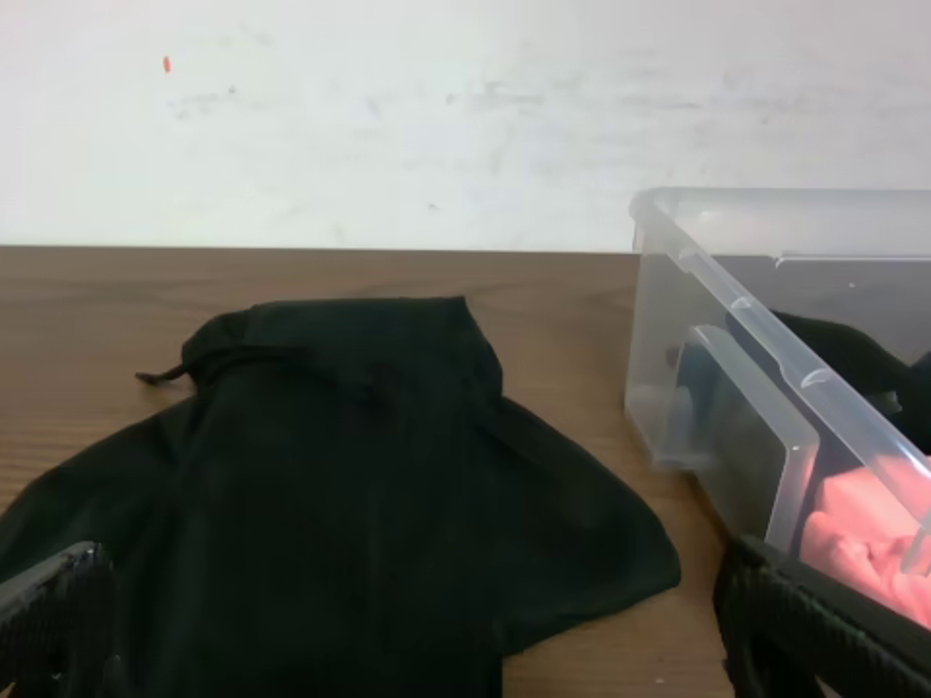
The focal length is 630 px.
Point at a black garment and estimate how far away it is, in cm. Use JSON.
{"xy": [363, 532], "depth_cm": 28.3}
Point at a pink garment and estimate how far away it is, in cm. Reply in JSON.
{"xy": [858, 526], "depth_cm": 21.3}
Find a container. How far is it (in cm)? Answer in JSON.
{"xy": [893, 262], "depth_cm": 37.8}
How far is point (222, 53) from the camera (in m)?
0.504
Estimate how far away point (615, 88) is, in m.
0.516
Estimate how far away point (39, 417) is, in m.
0.383
